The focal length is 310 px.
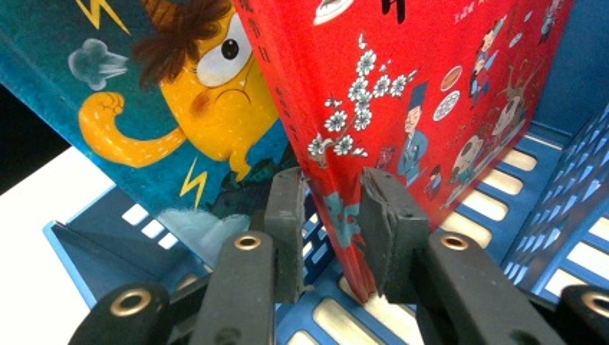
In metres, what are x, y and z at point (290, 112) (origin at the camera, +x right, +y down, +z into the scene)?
(-0.003, -0.013, 0.067)

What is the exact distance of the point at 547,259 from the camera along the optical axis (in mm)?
86

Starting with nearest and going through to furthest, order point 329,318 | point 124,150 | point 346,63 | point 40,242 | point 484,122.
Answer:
point 346,63 < point 124,150 < point 484,122 < point 329,318 < point 40,242

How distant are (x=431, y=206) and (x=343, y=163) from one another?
11.2cm

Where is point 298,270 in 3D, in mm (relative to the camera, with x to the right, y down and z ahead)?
(-1, 24, 76)

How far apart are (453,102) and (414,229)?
0.063 m

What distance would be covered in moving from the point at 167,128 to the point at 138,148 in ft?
0.046

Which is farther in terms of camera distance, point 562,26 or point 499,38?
point 562,26

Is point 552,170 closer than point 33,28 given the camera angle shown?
No

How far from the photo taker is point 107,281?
13.8cm

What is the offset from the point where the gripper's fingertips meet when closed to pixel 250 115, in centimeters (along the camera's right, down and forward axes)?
(-3.6, -3.5, 4.5)

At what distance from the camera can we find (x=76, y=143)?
0.375ft

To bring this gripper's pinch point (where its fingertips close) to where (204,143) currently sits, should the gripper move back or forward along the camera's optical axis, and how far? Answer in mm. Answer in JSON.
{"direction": "forward", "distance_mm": 35}

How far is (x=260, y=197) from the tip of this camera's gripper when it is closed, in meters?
0.085

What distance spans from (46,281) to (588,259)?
365 mm

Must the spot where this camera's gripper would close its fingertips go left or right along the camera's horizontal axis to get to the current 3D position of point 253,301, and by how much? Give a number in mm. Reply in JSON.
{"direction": "left", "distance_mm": 17}

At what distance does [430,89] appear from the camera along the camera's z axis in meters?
0.092

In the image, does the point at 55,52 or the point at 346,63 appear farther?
the point at 55,52

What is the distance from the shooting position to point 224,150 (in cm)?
15.6

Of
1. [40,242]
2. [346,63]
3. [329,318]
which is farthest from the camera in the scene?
[40,242]

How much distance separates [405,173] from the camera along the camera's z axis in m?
0.117

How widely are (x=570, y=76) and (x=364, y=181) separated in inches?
7.42

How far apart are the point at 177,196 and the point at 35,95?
67 millimetres

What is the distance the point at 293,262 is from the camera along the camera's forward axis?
75 millimetres

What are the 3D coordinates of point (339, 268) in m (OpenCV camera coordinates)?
(0.023, 0.061, 0.198)

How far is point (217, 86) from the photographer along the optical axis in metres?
0.138

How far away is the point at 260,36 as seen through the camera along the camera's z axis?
5.5cm
